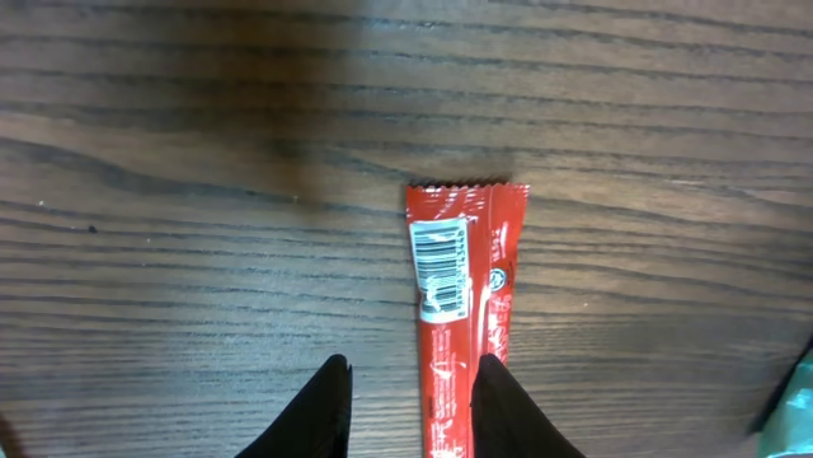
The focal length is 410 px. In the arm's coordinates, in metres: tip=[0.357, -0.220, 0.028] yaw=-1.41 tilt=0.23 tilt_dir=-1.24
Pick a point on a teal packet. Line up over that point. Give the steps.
Teal packet: pixel (794, 425)
Going straight down, the gripper lands at: (379, 293)
Offset right in the image ≈ 0.194 m
Offset up in the image ≈ -0.091 m
Image right, in the arm's axes = (cos(yaw), sin(yaw)) = (cos(-1.41), sin(-1.41)) = (0.160, -0.987)
Image up, in the arm's axes = (-sin(yaw), cos(yaw)) = (0.987, 0.160)
Move = offset right × image right + offset up × image up = 0.194 × (0.160, -0.987) + (-0.091) × (0.987, 0.160) = (-0.059, -0.206) m
Target = tip + move = (0.357, -0.220) + (-0.059, -0.206) = (0.298, -0.426) m
Length of the move = √((-0.059)² + (-0.206)²) = 0.214 m
Already lined up (within 0.02 m)? 0.214 ≥ 0.02, so no
